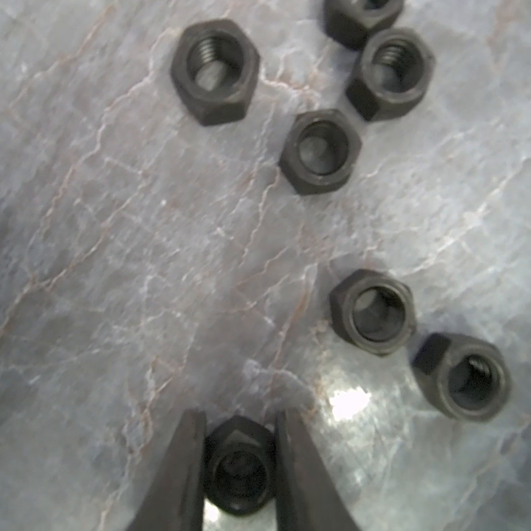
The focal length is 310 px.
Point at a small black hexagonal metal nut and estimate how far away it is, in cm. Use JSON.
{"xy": [370, 302], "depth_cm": 9.6}
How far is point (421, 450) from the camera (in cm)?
9.9
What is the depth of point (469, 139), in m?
0.10
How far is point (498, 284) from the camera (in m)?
0.10
